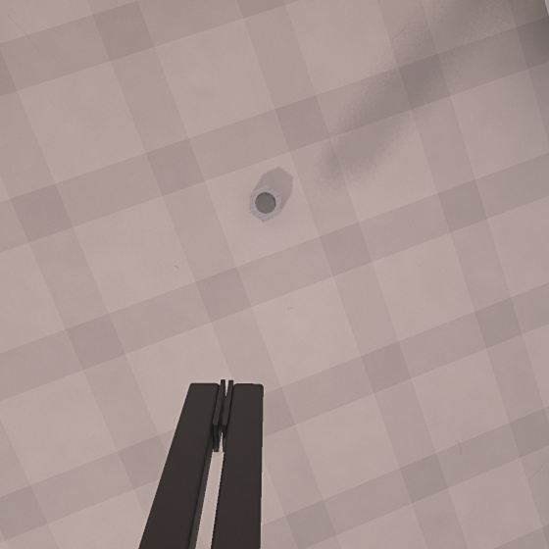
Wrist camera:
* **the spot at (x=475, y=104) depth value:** 16.6 cm
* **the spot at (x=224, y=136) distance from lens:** 15.7 cm
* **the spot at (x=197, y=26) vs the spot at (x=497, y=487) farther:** The spot at (x=497, y=487)
